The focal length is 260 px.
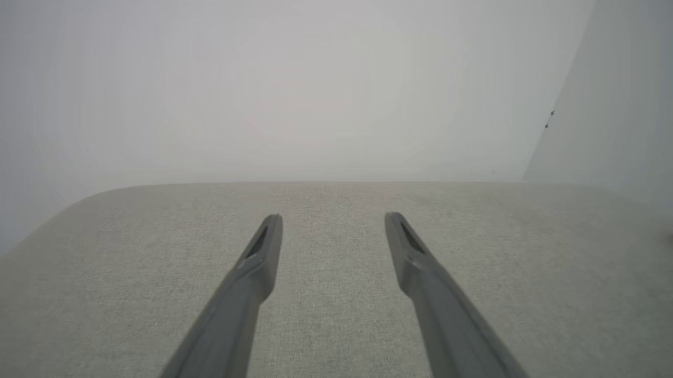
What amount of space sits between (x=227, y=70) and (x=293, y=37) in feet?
0.481

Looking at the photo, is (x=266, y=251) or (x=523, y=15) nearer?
(x=266, y=251)

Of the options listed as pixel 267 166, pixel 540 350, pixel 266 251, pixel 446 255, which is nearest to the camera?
pixel 266 251

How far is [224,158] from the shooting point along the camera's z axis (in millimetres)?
602

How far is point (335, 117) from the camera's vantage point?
0.601 m

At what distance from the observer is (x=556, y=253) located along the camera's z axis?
1.008 feet

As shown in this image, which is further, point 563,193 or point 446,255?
point 563,193

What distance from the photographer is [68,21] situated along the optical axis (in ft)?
1.394

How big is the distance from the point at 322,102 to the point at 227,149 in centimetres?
24.2

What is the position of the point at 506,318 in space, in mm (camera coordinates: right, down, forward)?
(155, 126, 229)

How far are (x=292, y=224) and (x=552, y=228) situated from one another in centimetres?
36.2

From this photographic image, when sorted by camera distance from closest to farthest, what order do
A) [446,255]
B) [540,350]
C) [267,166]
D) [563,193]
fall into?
[540,350] → [446,255] → [563,193] → [267,166]

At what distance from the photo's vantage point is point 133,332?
20.6cm

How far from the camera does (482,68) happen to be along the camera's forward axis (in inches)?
23.80

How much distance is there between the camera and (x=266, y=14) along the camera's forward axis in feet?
1.566

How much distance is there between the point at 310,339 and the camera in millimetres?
205

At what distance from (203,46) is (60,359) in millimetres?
499

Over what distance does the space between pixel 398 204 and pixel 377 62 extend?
13.12 inches

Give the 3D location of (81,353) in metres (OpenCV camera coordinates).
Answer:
(-0.198, 0.136, 0.188)

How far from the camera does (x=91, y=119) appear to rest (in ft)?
1.703

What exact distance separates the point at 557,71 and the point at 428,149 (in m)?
0.386

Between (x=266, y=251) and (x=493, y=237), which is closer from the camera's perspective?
(x=266, y=251)

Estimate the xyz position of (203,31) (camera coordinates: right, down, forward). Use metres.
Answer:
(-0.245, -0.277, 0.474)
